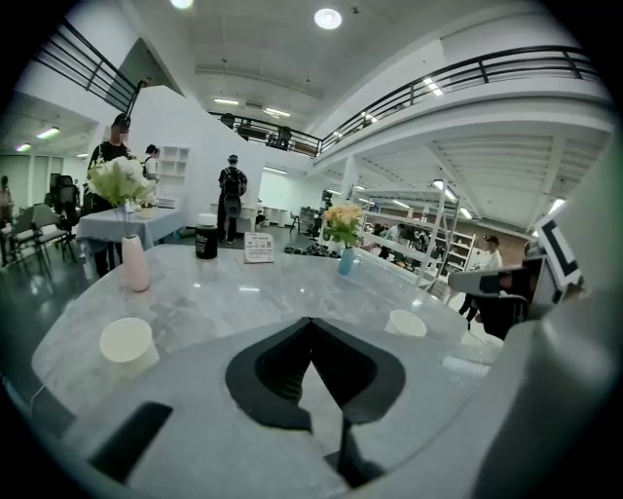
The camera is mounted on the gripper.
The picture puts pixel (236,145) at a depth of 2.80 m.
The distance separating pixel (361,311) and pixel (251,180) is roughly 3.69 m.
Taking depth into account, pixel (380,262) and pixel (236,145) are 4.06 m apart.
